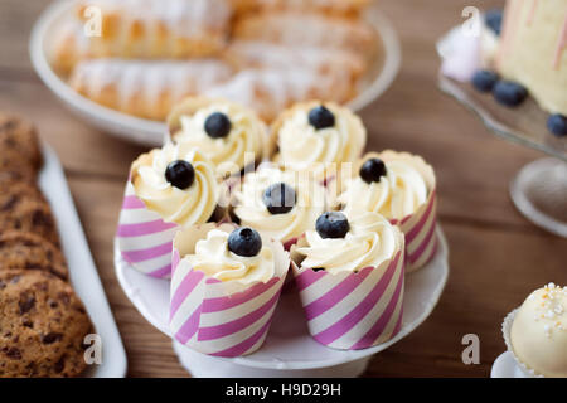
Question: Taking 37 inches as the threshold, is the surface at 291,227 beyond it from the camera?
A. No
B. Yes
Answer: A

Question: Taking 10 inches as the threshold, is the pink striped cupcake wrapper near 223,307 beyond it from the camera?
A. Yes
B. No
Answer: A

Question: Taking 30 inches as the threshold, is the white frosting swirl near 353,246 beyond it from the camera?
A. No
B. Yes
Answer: A

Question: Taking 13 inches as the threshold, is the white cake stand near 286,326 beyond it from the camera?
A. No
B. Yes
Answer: B

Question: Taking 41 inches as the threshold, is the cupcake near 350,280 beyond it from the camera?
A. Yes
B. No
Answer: B

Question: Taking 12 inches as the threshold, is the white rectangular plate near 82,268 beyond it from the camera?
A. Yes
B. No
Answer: A

